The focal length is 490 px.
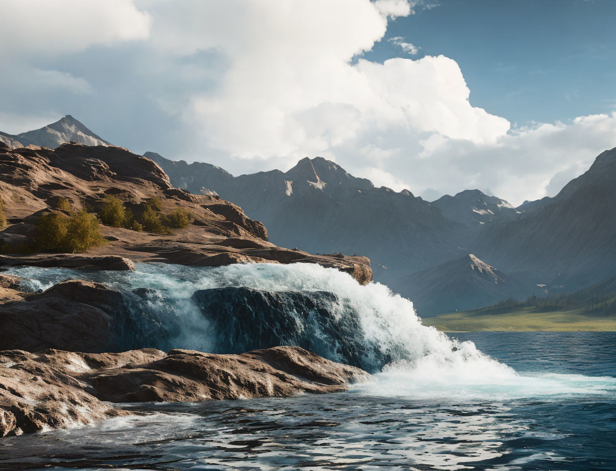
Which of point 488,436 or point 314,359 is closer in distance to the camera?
point 488,436

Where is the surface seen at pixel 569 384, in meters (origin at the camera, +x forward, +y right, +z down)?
(31.36, 16.72, 9.49)

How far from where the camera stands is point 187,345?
3347 cm

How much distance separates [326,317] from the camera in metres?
38.9

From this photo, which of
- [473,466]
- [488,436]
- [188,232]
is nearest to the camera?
[473,466]

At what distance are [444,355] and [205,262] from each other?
24136mm

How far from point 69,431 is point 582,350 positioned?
7716 cm

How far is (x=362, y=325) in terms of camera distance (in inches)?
1596

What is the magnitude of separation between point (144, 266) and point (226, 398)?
24913 mm

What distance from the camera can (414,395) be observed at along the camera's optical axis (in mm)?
25375

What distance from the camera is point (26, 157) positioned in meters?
74.9

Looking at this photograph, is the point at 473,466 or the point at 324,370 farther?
the point at 324,370

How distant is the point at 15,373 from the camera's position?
16875 millimetres

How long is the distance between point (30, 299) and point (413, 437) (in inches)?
989

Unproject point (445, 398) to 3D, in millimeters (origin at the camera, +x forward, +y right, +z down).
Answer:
(24266, 6811, 8041)

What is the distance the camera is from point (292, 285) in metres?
45.0

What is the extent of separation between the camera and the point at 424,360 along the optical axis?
40.0 m

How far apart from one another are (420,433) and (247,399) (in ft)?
32.2

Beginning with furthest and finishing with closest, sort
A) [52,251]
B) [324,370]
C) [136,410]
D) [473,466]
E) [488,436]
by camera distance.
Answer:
[52,251] > [324,370] > [136,410] > [488,436] > [473,466]

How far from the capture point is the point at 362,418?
58.7ft

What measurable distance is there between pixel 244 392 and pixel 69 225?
111ft

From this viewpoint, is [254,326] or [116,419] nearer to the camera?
[116,419]

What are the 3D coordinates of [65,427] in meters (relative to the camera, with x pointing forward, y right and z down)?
(14.70, -7.24, 5.75)
